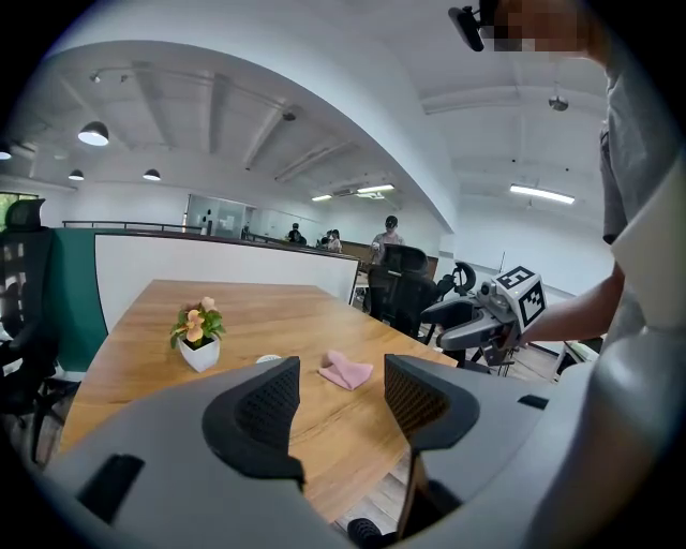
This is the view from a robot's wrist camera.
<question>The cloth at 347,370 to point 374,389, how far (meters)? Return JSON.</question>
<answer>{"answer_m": 0.082}</answer>
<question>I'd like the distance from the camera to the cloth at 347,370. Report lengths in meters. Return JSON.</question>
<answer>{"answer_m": 0.360}</answer>
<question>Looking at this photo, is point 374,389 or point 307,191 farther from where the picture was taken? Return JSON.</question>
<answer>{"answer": "point 307,191"}</answer>
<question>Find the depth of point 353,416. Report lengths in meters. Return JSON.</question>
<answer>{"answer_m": 0.259}</answer>
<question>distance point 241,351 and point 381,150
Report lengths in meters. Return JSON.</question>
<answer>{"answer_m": 1.938}</answer>
